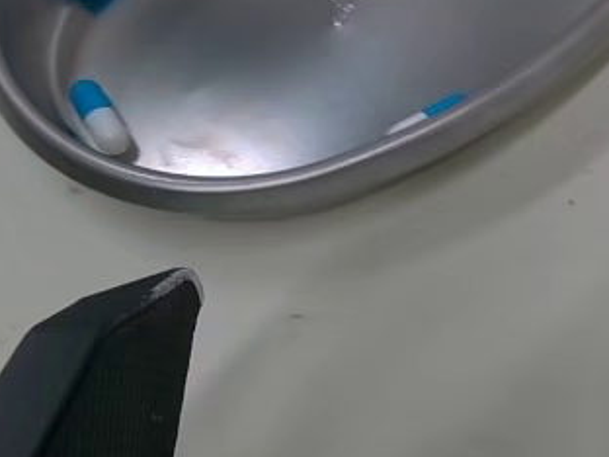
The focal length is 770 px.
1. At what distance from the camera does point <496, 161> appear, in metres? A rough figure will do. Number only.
0.16
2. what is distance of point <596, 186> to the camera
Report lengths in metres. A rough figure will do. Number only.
0.15
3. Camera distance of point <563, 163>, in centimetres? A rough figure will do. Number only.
16
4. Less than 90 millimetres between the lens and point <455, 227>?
No
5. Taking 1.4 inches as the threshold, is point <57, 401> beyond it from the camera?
Yes
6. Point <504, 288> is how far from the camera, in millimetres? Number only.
148
